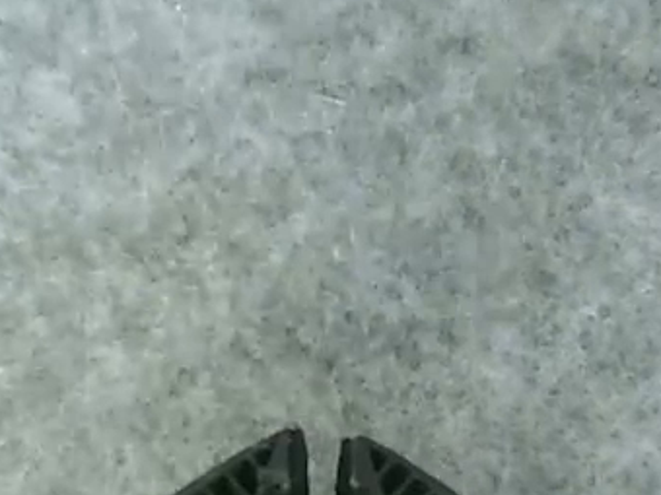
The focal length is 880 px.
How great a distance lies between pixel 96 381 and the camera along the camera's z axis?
0.13 m

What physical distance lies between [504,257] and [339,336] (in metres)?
0.03

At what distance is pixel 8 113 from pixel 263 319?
5.1cm

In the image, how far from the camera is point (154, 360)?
0.14 meters

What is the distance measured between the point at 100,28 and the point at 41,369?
54 mm

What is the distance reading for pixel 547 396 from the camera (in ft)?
0.44

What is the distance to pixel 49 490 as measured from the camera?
132mm

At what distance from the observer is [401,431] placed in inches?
5.28

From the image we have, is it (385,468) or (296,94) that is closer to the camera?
(385,468)

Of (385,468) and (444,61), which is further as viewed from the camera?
(444,61)

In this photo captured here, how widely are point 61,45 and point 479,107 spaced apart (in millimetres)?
66

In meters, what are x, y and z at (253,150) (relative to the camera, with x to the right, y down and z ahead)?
(-0.012, -0.015, 0.140)

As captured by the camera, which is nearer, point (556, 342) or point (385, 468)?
point (385, 468)

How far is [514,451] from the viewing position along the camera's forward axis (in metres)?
0.13

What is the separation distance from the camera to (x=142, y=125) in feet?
0.46

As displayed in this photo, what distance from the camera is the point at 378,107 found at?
0.465 ft

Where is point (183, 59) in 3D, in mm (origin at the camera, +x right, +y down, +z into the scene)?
(-23, -30, 142)

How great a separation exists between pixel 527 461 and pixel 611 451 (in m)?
0.01

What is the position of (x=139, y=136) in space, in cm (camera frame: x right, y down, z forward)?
(-3.0, -1.7, 14.0)

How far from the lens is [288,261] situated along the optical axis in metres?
0.14

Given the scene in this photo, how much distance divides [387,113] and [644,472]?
0.07m
